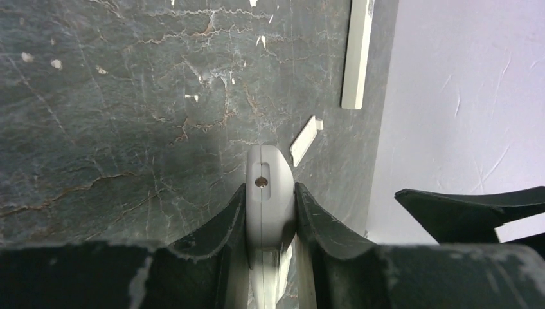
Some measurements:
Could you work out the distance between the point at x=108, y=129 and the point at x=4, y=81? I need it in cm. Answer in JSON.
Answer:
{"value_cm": 3.2}
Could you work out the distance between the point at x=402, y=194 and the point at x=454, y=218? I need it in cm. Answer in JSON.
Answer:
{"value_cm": 5.2}
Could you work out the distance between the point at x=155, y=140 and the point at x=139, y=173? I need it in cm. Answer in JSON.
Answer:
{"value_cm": 1.6}
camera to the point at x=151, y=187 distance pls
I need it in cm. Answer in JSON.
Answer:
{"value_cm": 12.4}
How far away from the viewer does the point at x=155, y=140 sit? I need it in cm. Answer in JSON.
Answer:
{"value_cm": 12.2}
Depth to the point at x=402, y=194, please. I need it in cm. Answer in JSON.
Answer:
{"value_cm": 26.1}
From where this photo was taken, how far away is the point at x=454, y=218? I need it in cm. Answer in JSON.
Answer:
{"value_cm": 25.7}
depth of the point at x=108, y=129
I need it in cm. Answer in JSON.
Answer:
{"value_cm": 10.4}
